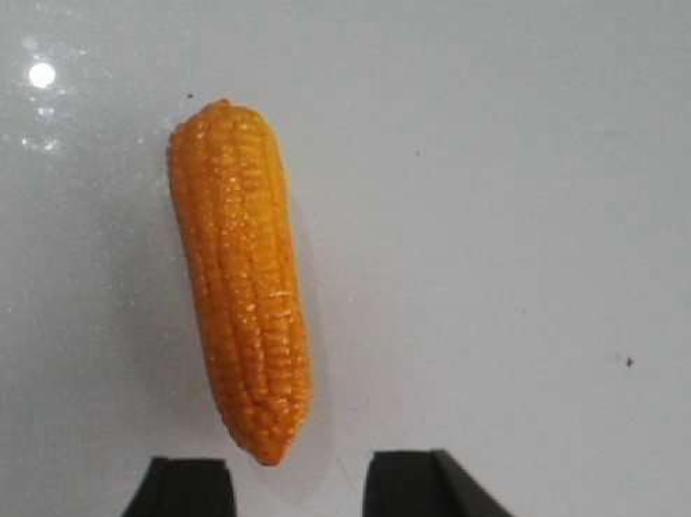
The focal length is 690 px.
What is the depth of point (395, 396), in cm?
28.1
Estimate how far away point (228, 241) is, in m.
0.244
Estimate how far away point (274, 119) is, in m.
0.299
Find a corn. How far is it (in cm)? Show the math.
Location: (227, 173)
Endpoints: (211, 104), (282, 456)
Size in pixels = sqrt((282 - 211)^2 + (456 - 104)^2) = 359 px
Actual size ≈ 13.3 cm
Distance from the camera = focal length * actual size / size in pixels = 690 * 13.3 / 359 = 25.6 cm
